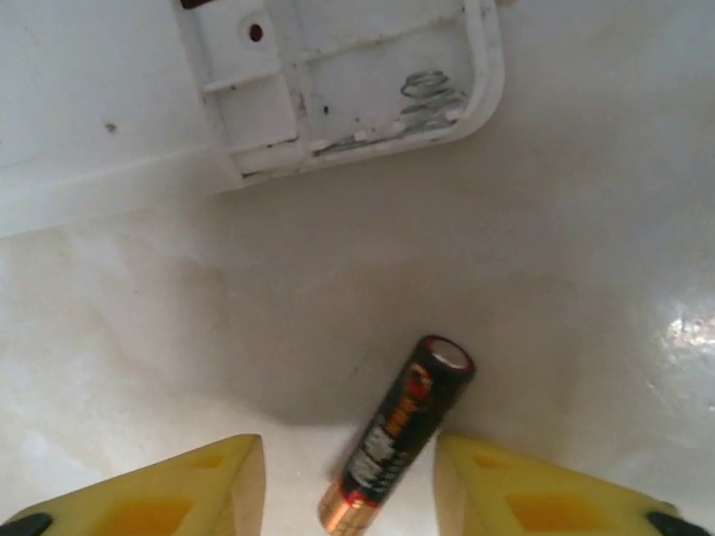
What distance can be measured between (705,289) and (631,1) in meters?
0.04

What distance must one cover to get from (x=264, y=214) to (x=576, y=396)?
0.06 metres

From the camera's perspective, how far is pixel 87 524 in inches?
2.42

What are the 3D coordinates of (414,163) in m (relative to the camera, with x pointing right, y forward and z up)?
(0.009, 0.079, 0.016)

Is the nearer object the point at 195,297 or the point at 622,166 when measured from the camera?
the point at 622,166

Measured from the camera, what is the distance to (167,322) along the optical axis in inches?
4.01

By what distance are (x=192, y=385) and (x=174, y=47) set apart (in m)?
0.07

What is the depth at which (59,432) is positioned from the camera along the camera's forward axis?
122 millimetres

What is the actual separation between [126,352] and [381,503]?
6.0cm

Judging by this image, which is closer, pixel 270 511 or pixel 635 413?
pixel 635 413

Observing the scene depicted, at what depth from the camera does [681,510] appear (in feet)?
0.28

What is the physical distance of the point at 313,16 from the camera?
7.1cm

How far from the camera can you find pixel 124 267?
10.0cm

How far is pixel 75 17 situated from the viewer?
0.07 meters

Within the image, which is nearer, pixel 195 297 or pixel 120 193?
pixel 120 193

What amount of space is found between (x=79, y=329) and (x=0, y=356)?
2.7cm

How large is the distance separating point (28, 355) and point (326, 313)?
0.07 meters

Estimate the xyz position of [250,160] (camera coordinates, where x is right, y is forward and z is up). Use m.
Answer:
(-0.015, 0.071, 0.015)

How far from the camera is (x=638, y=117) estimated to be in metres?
0.07

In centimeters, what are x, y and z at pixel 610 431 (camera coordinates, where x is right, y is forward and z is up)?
(4.1, 8.5, -2.7)

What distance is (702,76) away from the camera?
66 mm
